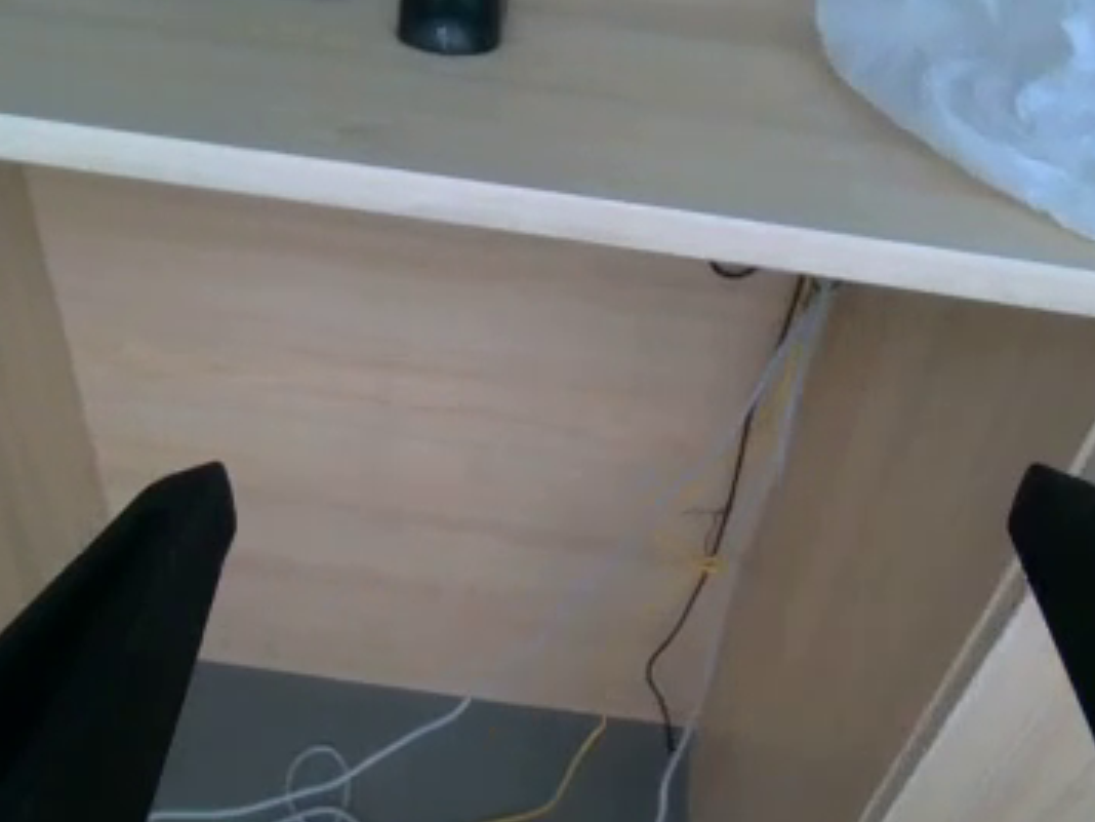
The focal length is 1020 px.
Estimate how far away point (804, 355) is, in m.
0.91
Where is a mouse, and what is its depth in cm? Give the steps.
Location: (472, 29)
Opposite edges: (401, 9), (505, 9)
Apparent span = 505 − 401 = 104 px
Actual span ≈ 4.6 cm
Distance = focal length × actual span / apparent span = 1020 × 4.6 / 104 = 45.1 cm
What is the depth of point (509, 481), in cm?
105.9
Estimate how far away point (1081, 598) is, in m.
0.12
